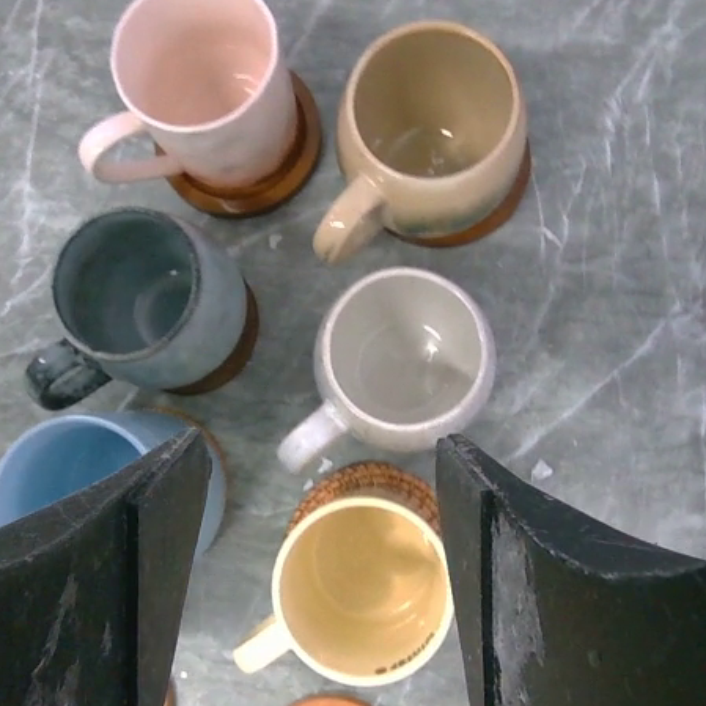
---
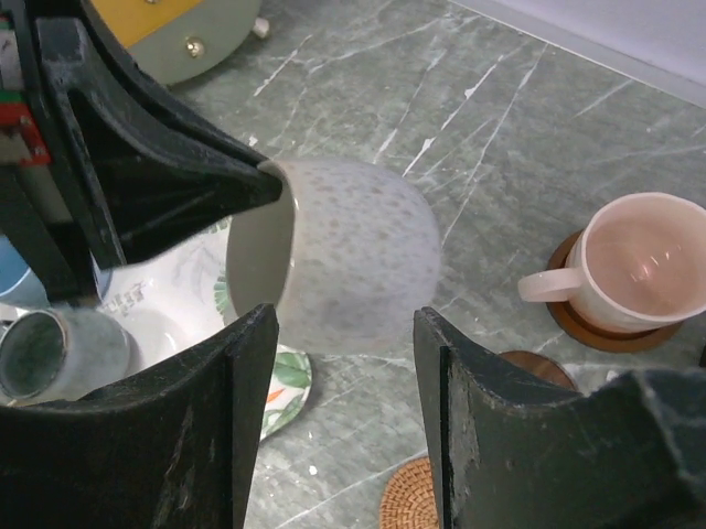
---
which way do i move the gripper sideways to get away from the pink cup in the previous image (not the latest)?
right
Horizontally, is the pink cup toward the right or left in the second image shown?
right
